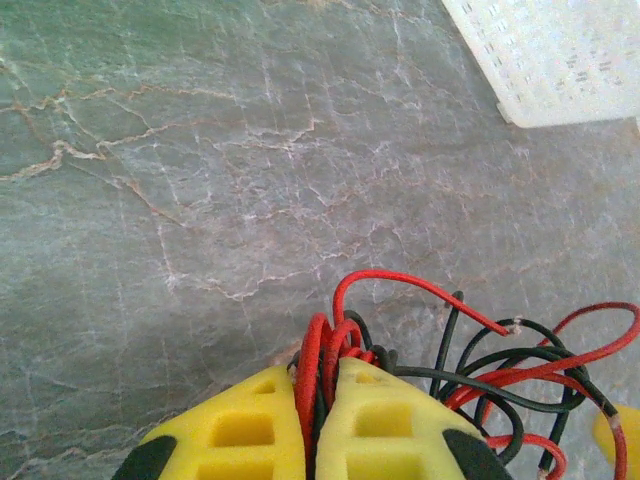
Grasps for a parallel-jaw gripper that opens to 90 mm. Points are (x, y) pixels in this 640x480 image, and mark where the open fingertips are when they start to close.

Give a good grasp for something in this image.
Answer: [[404, 317], [410, 262]]

